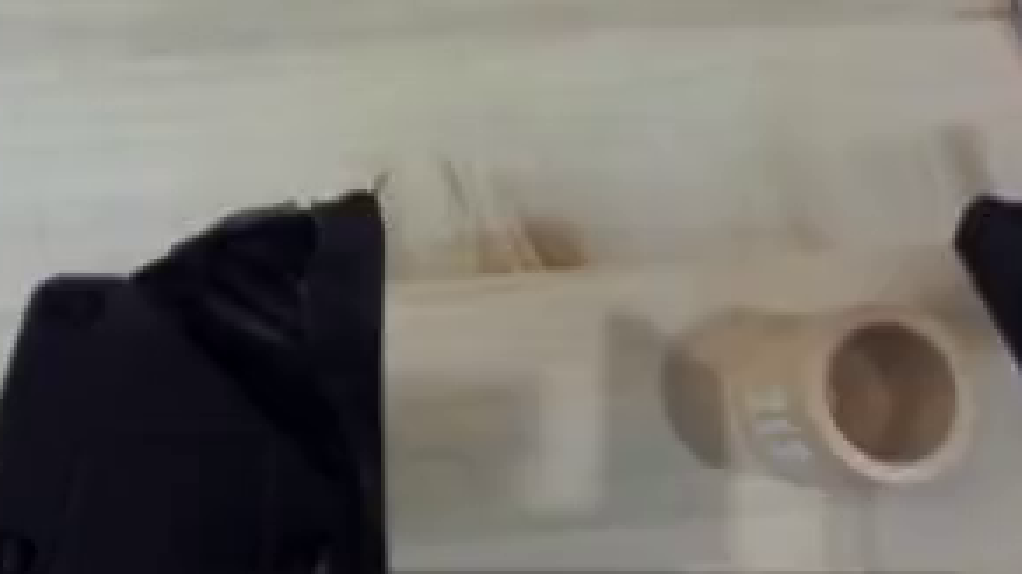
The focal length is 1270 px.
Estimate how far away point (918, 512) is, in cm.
45.3
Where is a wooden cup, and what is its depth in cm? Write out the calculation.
Location: (820, 400)
Endpoints: (666, 397), (971, 397)
Size in the image = 971 - 666 = 305 px
Physical size ≈ 10.0 cm
Distance = focal length * physical size / size in the image = 1270 * 10.0 / 305 = 41.6 cm
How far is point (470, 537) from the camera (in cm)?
43.6
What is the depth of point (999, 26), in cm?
50.6
